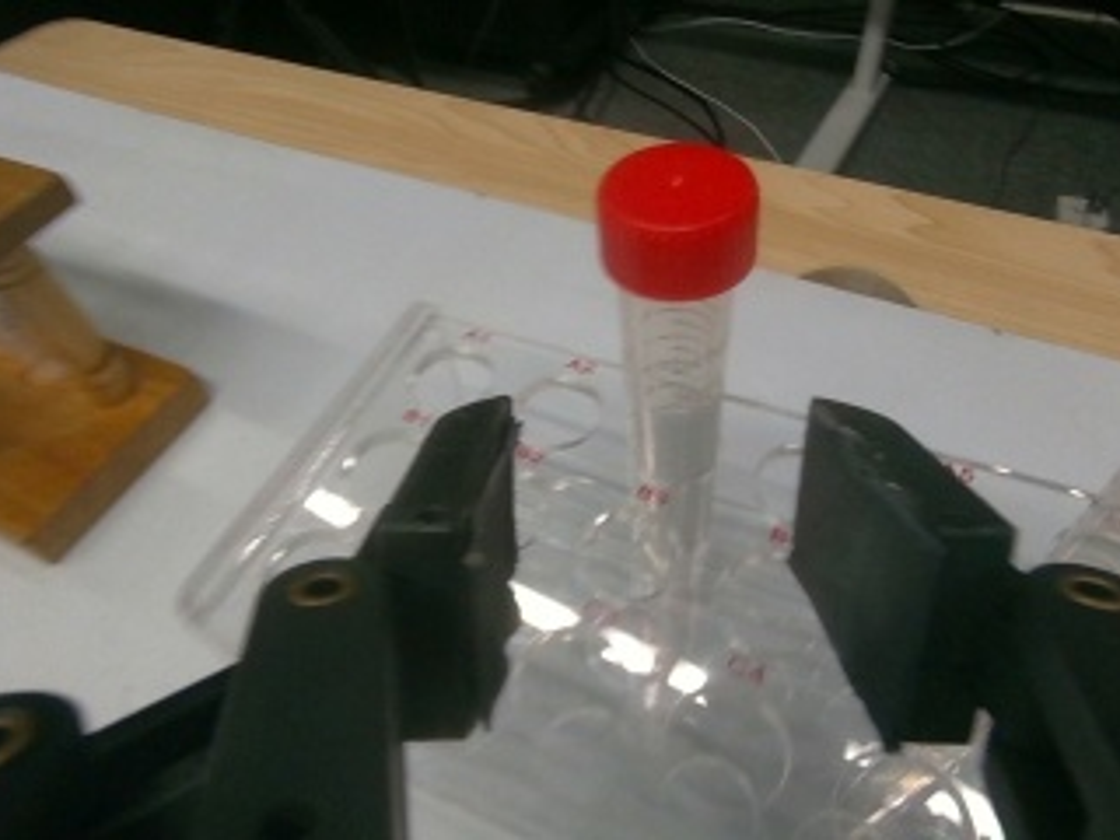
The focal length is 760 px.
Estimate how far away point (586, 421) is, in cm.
14.6
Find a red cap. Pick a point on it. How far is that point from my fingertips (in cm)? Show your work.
Where the fingertips would meet: pixel (643, 463), depth ≈ 11.2 cm
Red cap: pixel (680, 190), depth ≈ 9.4 cm
Ahead = object depth - fingertip depth = 9.4 - 11.2 = -1.8 cm
Right of the fingertips ≈ 0.3 cm
Down from the fingertips ≈ -3.5 cm
Total distance = sqrt(ahead^2 + right^2 + down^2) = sqrt((-1.8)^2 + 0.3^2 + (-3.5)^2) = 3.9 cm
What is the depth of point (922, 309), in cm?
28.6
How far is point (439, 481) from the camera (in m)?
0.080
